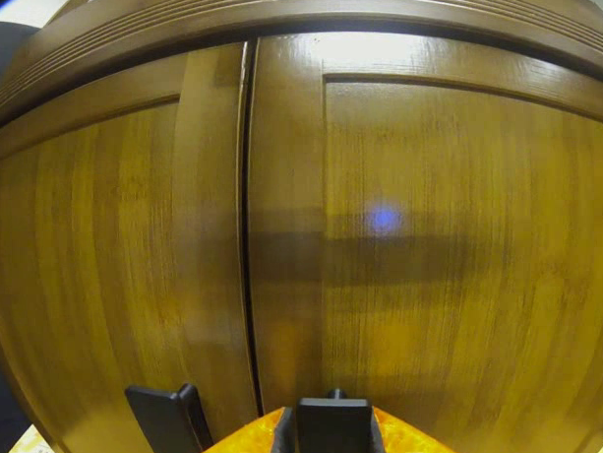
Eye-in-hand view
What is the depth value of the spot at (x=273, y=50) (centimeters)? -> 12.9 cm.
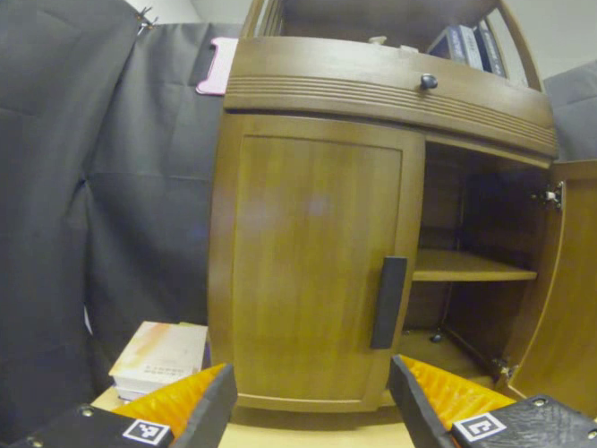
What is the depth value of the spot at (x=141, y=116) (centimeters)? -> 85.8 cm.
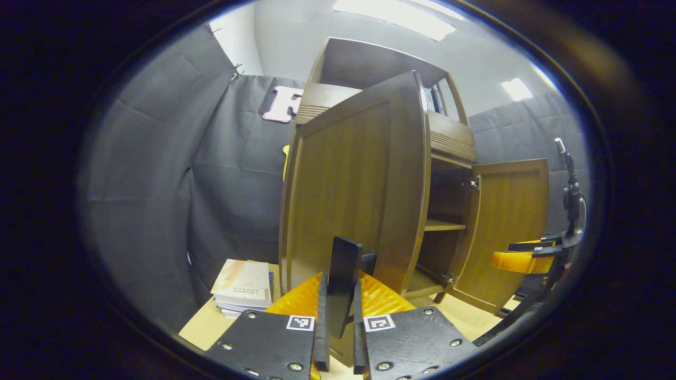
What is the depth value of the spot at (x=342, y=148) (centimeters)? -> 22.7 cm.
